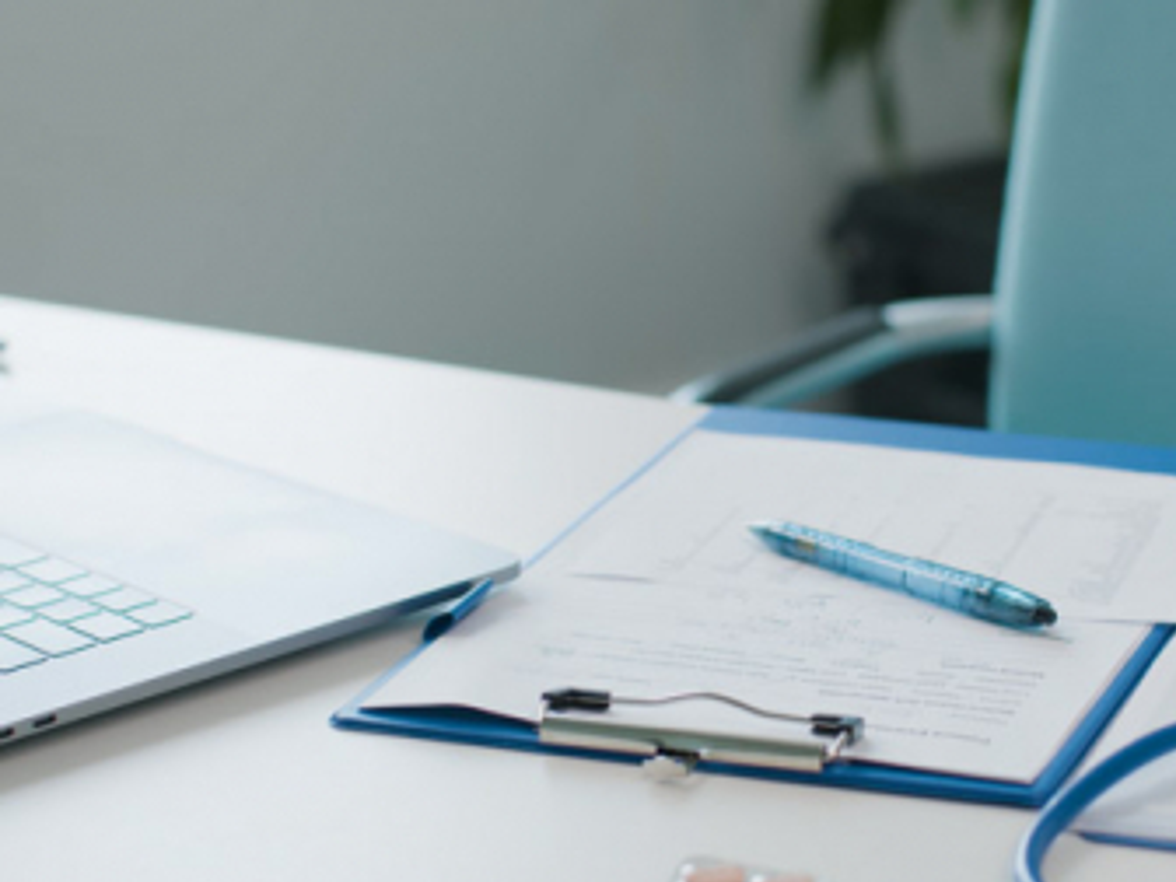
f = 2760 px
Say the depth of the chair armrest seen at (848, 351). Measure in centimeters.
146.0 centimeters.

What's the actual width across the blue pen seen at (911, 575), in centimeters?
Around 1.2 centimeters across.

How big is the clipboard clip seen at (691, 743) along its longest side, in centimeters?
I'd guess 10.6 centimeters.

